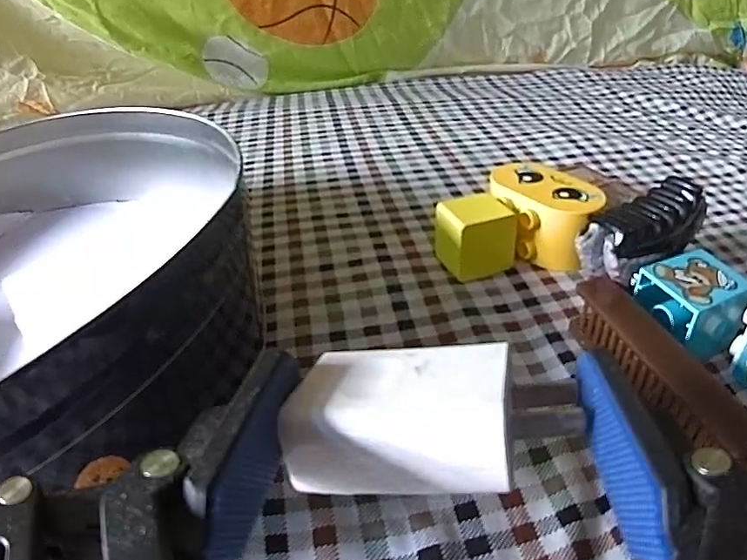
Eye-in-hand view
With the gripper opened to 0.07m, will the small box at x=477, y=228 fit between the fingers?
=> Yep.
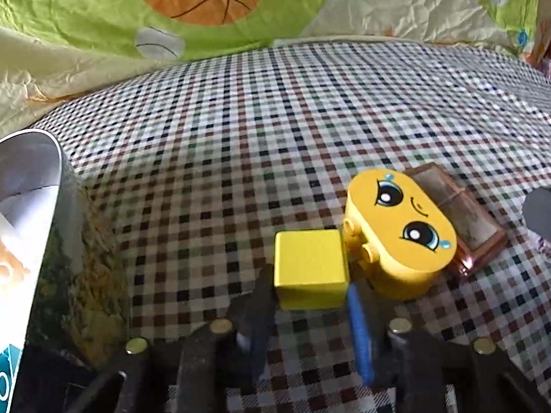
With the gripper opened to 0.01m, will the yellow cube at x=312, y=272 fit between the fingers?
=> Nope.
